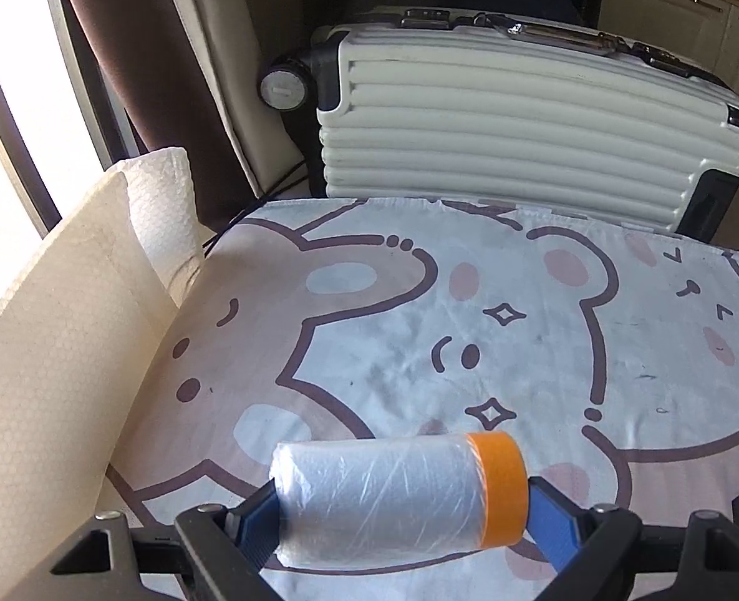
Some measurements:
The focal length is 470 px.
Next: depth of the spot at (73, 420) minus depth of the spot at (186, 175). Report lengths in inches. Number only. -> -4.1
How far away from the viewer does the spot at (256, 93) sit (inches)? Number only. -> 17.5
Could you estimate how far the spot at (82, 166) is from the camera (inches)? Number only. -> 17.7
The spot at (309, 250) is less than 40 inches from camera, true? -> yes
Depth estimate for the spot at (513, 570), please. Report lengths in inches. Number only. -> 9.8
